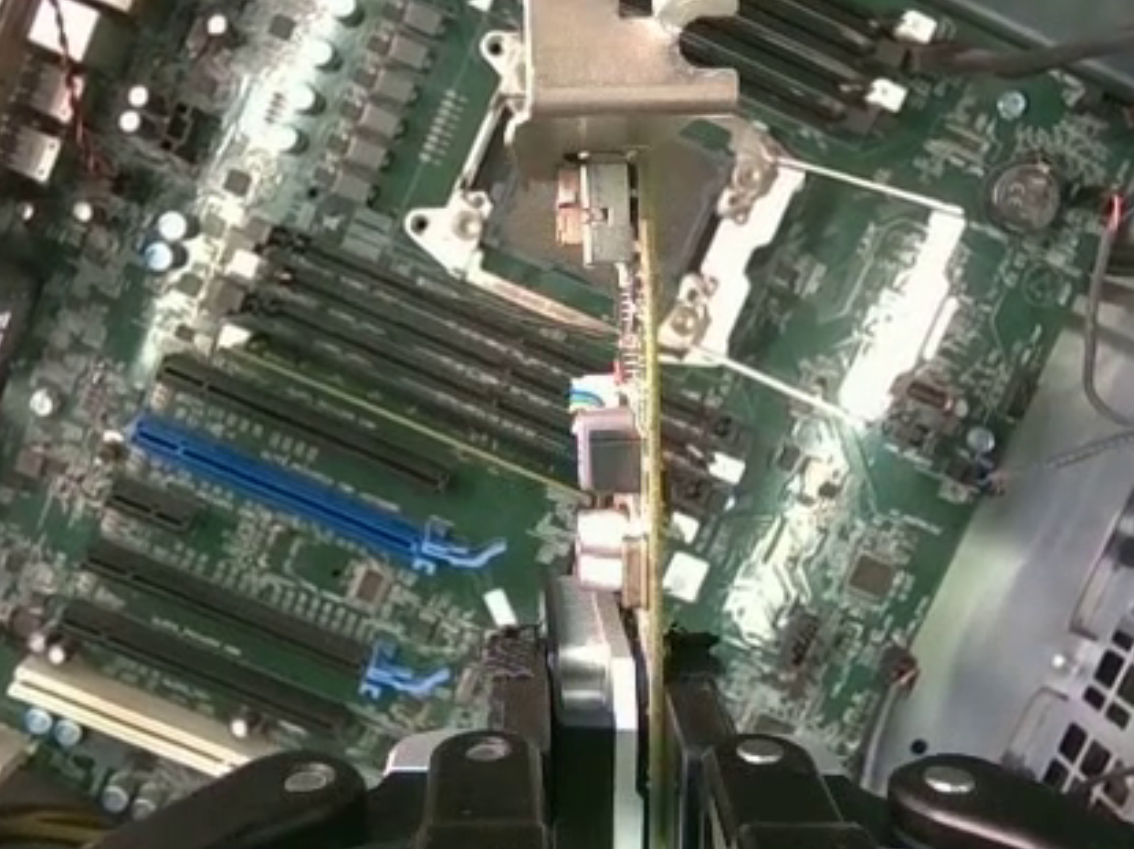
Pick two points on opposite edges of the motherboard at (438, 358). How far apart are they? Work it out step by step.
Real span ~ 29.3 cm
Edge pixels: (37, 191), (942, 569)
Apparent span = sqrt((942 - 37)**2 + (569 - 191)**2) = 981 px
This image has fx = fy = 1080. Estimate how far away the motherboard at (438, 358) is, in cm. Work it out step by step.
Depth = focal length * real span / apparent span = 1080 * 29.3 / 981 = 32.3 cm
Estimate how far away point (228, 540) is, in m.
0.33
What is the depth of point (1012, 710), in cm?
35.5
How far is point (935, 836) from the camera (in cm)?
9.9
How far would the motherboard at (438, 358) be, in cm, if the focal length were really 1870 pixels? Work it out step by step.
Depth = focal length * real span / apparent span = 1870 * 29.3 / 981 = 55.9 cm
